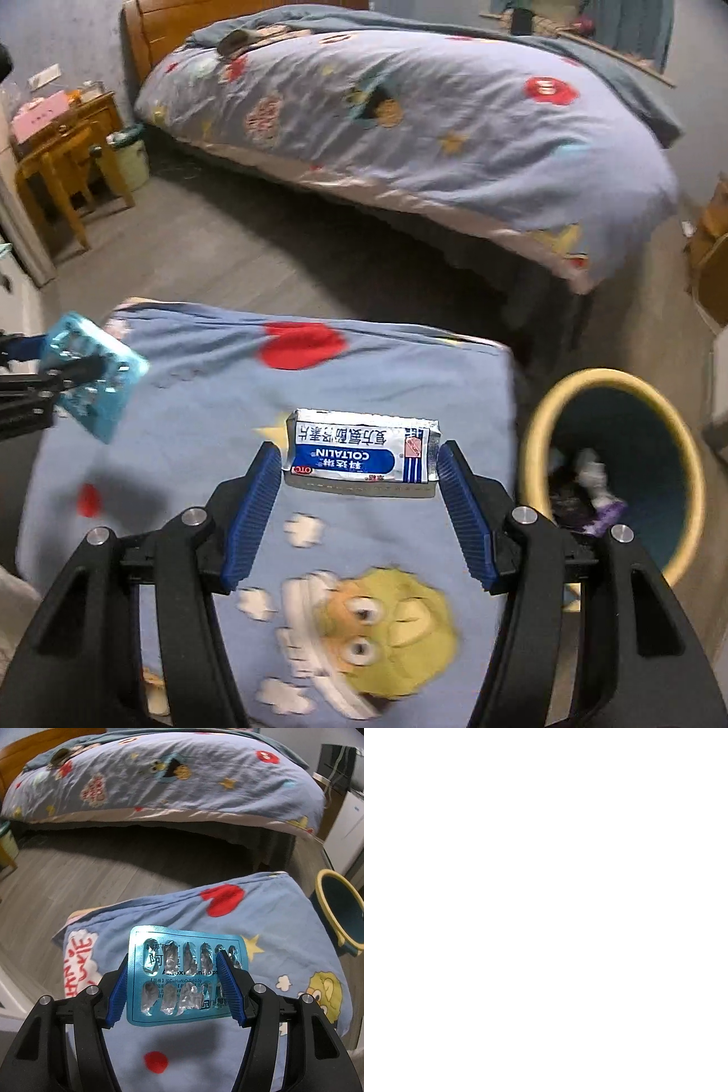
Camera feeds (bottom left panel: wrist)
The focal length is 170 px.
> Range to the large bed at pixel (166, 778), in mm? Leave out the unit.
447
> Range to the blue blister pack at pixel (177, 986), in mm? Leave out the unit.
103
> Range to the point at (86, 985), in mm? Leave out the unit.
207
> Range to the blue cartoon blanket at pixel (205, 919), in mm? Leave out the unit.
294
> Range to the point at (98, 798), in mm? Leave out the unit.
536
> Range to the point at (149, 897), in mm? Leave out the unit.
303
